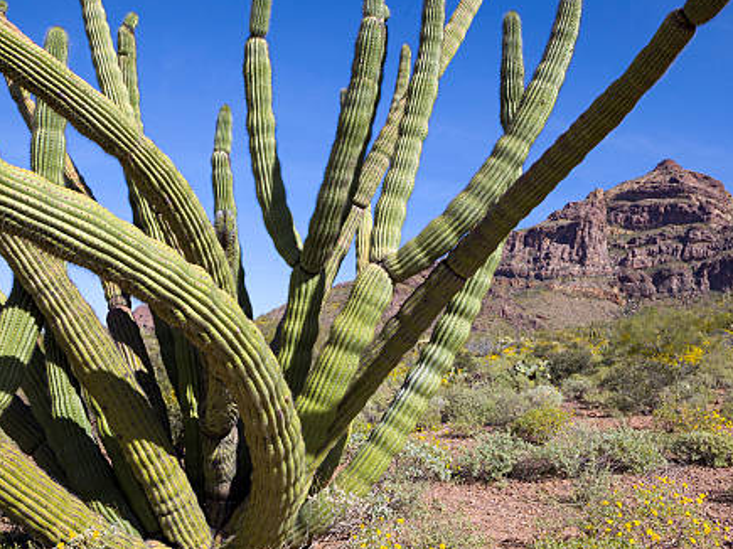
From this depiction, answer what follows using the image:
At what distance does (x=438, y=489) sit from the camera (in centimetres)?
743

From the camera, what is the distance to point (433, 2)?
18.1 feet

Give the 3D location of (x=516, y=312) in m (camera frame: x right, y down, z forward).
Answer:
(16.40, 4.12, 67.48)

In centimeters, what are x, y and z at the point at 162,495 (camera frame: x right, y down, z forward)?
(-140, 153, 449)

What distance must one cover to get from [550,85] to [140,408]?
3.92 metres

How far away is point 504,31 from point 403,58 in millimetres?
1073

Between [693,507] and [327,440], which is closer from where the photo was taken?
[327,440]

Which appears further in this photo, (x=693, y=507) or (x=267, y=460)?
(x=693, y=507)

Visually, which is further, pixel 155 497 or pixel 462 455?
pixel 462 455

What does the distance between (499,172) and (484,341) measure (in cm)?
2141

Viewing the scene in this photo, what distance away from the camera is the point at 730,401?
1122 cm

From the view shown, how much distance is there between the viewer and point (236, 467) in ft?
17.4

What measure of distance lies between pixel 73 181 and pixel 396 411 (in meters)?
3.53

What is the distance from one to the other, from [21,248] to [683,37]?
170 inches

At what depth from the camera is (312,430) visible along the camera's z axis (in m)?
4.73

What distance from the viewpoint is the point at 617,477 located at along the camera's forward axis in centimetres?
739

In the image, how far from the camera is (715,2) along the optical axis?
123 inches

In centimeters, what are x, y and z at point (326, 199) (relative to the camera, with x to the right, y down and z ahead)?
(-31, -59, 496)

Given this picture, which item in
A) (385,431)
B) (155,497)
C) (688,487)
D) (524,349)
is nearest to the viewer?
(155,497)

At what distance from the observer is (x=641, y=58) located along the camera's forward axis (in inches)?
136

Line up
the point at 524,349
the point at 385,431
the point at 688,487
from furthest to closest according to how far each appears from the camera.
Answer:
the point at 524,349 > the point at 688,487 > the point at 385,431

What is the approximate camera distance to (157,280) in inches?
135

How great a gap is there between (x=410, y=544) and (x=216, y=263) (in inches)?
104
